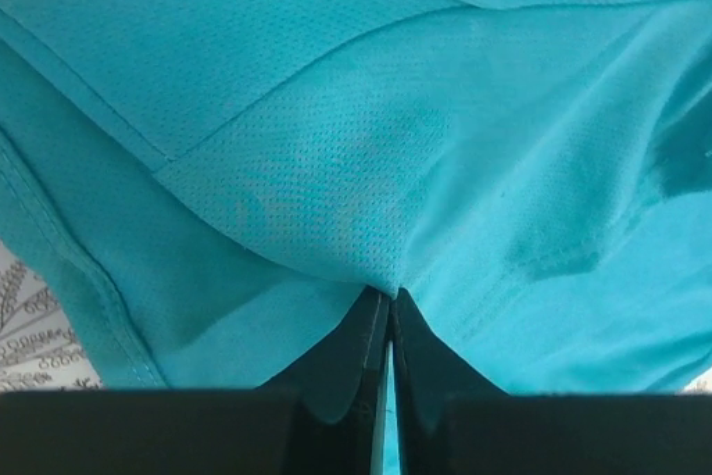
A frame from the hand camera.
tool tip to the cloth at 376,170 (centimeters): 3.5
